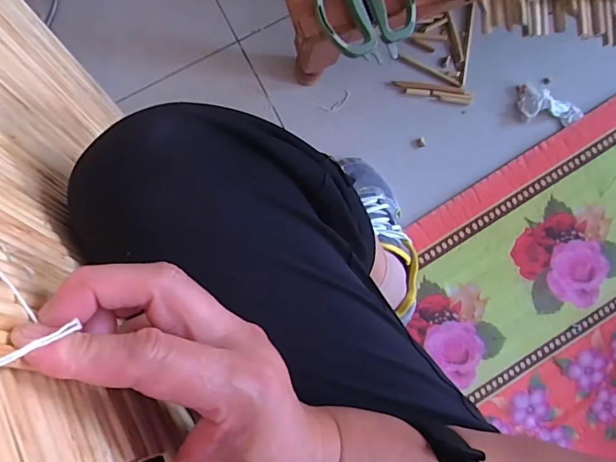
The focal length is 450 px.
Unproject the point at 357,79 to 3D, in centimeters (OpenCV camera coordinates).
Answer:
(7.2, -21.9, 64.4)

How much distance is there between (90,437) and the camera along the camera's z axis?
16.4 centimetres

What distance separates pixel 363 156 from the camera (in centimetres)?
65.8

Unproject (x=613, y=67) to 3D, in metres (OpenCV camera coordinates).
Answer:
(0.459, -0.246, 0.670)

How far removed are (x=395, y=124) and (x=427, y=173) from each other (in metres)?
0.087

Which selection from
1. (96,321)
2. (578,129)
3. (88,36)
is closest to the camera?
(96,321)

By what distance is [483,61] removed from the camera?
666mm

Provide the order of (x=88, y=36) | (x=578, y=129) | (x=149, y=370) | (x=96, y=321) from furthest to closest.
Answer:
(x=578, y=129), (x=88, y=36), (x=96, y=321), (x=149, y=370)

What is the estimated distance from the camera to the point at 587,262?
0.659 m

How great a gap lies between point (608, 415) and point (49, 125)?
0.804 meters

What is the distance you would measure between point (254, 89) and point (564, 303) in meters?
0.555

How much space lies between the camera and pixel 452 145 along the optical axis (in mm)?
657

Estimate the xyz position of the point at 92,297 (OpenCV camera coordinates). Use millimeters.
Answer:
(-78, 24, 161)

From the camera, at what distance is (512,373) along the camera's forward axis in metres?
0.667

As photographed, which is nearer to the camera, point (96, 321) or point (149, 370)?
point (149, 370)

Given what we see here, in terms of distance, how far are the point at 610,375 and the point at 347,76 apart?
0.590 metres

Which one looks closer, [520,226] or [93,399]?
[93,399]

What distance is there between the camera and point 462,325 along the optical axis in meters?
0.662

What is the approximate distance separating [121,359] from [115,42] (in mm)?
588

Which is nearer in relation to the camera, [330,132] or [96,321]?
[96,321]

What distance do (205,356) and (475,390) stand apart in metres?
0.612

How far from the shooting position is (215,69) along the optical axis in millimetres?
635

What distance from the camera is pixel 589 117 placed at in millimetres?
665
